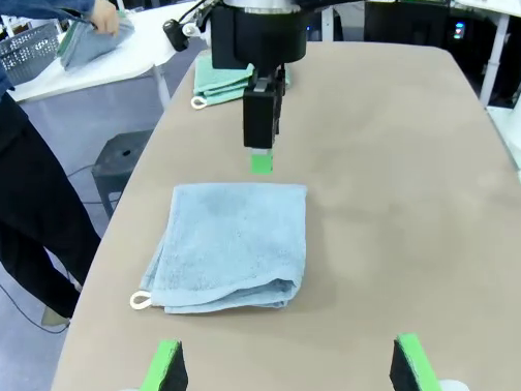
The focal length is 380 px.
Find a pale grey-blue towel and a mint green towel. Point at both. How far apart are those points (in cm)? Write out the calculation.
Pale grey-blue towel: pixel (230, 246), depth ≈ 44.7 cm
Mint green towel: pixel (219, 81), depth ≈ 66.2 cm
Offset across the image ≈ 31.9 cm
Depth offset = 66.2 − 44.7 = 21.5 cm
Total distance = √(offset across the image² + depth offset²) = √(31.9² + 21.5²) = 38.5 cm
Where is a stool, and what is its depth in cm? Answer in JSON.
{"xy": [124, 159], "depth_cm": 132.4}
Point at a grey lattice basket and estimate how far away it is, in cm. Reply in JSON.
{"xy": [32, 46], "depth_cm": 88.3}
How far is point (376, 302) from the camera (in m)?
0.39
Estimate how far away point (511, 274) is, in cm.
39.4
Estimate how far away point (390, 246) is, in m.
0.43
